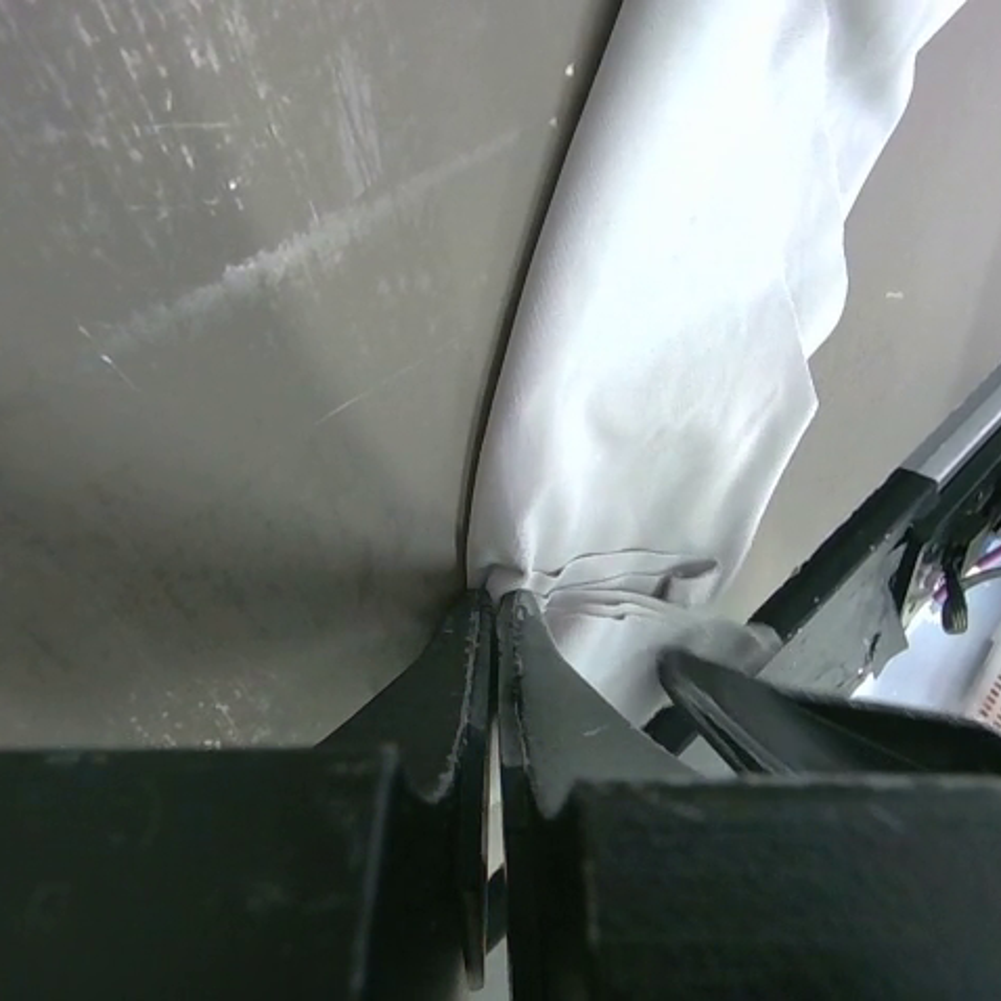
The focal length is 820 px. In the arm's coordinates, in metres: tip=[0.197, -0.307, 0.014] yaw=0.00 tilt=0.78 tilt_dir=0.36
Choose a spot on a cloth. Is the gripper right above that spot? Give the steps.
Cloth: at (685, 283)
Spot straight below the gripper: (478, 596)
Offset right in the image ≈ 0.044 m
Offset up in the image ≈ 0.050 m
Image right, in the arm's axes = (cos(yaw), sin(yaw)) = (cos(0.00), sin(0.00)) = (1.000, 0.000)
Image up, in the arm's axes = (-sin(yaw), cos(yaw)) = (0.000, 1.000)
Move = offset right × image right + offset up × image up = 0.044 × (1.000, 0.000) + 0.050 × (0.000, 1.000) = (0.044, 0.050) m
Target = tip + move = (0.197, -0.307) + (0.044, 0.050) = (0.241, -0.257) m
Distance to move = √(0.044² + 0.050²) = 0.067 m
Lined up (within 0.02 m)? 0.067 ≥ 0.02, so no
